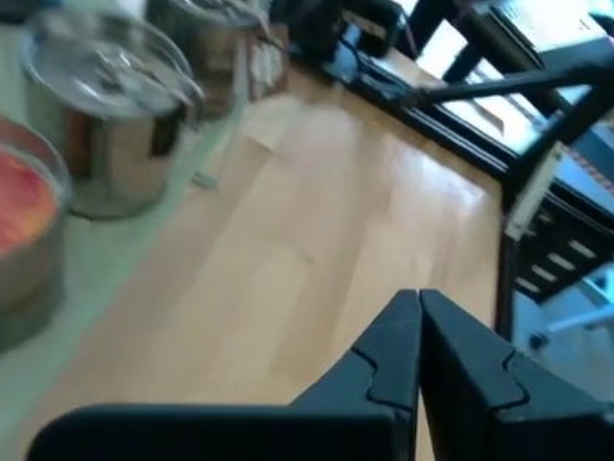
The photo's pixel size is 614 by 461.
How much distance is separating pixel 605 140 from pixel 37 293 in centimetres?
360.2

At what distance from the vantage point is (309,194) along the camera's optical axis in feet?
1.872

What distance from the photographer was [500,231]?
67.3 centimetres

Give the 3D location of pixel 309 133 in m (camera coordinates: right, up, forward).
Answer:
(0.006, 0.126, 0.629)

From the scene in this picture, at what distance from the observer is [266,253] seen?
0.503m

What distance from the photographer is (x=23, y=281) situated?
21.6 centimetres

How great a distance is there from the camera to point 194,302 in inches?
17.55

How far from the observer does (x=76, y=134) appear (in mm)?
252

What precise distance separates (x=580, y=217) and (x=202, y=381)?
0.640 metres

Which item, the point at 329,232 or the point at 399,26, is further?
the point at 329,232

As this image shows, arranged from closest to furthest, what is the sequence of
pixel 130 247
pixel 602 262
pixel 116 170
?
1. pixel 116 170
2. pixel 130 247
3. pixel 602 262

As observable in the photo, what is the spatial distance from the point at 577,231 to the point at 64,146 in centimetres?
75.0

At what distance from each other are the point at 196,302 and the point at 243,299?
4.2 cm

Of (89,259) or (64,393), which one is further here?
(64,393)

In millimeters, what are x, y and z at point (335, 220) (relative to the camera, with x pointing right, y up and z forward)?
(34, 11, 562)

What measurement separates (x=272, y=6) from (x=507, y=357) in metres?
0.455

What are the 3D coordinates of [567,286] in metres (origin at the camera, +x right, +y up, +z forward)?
(0.474, -0.103, 0.824)

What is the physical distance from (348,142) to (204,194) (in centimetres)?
22.5

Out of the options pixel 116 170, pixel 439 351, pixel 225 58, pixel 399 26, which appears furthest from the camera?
pixel 399 26

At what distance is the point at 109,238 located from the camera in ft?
0.988

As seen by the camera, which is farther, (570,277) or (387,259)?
(570,277)

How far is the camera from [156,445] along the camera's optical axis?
0.122ft

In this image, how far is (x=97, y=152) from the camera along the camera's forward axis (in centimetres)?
26.0
